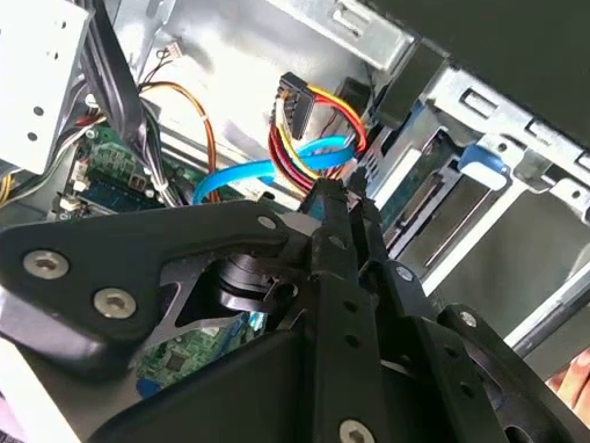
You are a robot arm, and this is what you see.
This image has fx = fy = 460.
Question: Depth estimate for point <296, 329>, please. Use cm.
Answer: 8.8 cm.

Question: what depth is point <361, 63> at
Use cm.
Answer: That's 29.9 cm.

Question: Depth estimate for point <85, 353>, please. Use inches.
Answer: Estimated at 2.5 in.

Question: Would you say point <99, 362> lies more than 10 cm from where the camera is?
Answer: No

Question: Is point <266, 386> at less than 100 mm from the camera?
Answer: Yes

